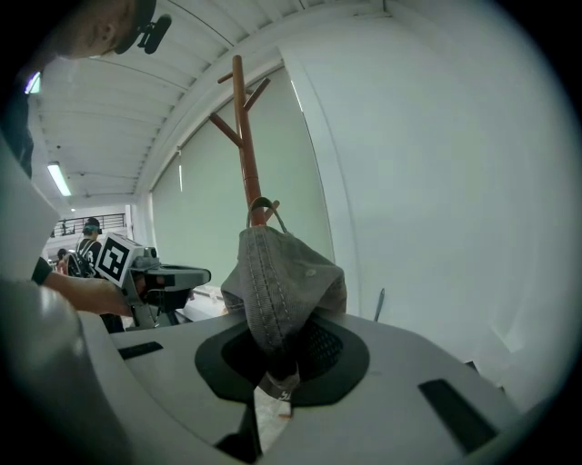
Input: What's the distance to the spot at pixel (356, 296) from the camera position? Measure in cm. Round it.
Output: 57
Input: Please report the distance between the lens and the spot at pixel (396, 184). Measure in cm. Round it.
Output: 44
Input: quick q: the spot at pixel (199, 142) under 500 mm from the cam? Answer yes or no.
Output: no
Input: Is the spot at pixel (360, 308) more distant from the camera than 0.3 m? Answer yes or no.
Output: yes
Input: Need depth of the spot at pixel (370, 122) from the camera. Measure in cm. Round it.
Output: 43
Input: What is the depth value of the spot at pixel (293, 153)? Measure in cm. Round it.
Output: 79
